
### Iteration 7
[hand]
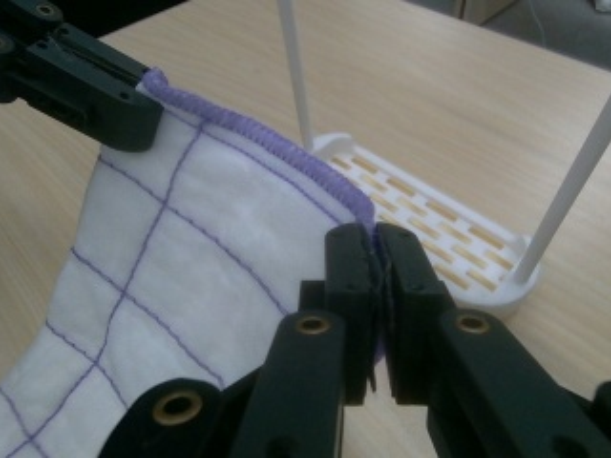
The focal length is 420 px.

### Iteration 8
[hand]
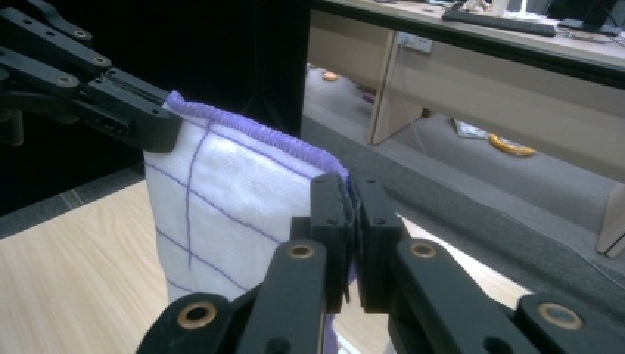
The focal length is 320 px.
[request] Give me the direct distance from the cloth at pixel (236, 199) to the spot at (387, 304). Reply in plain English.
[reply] ~8.5 cm
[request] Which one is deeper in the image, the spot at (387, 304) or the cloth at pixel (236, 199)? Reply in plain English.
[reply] The cloth at pixel (236, 199) is further.
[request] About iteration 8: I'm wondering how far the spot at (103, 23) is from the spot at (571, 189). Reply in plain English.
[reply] Straight line: 219.7 cm.
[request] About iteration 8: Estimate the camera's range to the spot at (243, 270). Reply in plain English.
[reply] The spot at (243, 270) sits about 14.6 cm away.
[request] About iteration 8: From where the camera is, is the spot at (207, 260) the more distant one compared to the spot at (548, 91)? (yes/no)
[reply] No.
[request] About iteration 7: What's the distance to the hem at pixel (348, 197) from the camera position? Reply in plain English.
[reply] I'd estimate 11.1 cm.
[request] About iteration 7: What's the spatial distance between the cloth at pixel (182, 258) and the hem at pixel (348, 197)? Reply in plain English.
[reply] Roughly 7.2 cm in a straight line.
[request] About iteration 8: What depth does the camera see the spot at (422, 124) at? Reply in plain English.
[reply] Estimated at 212.4 cm.
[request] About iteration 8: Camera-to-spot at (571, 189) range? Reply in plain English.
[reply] I'd estimate 167.1 cm.
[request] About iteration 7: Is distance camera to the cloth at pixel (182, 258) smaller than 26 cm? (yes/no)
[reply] Yes.
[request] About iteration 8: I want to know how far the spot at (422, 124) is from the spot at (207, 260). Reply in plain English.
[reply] ~214.8 cm
